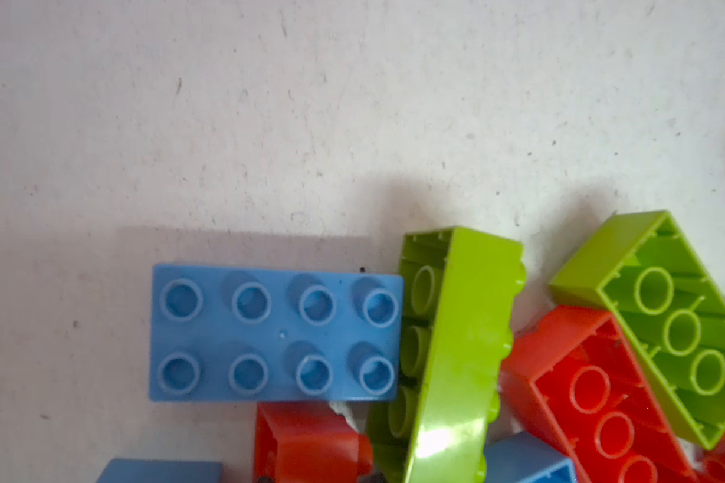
If a hook dragged the lime green lego at (634, 272) horizontally until it lined up with the picture's centre, would it move right or left?
Answer:
Left
Which way would a fan aimed from the blue brick at (256, 334) at the lime green lego at (634, 272) push the air, left or right as seen by the camera?
Answer:
Right
